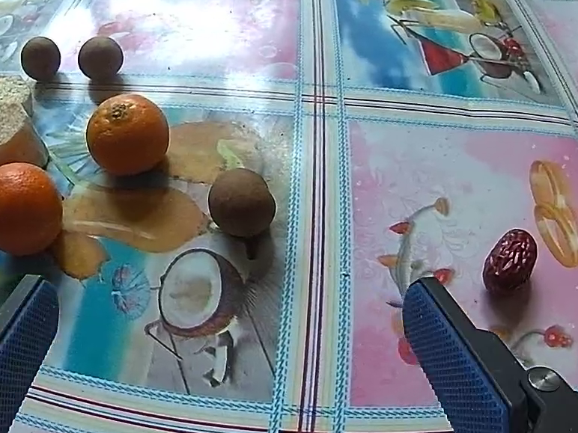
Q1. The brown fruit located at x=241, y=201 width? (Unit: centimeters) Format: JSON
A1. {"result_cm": 2.2}

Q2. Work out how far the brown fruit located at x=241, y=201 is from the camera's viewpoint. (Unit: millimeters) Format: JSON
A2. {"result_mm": 157}

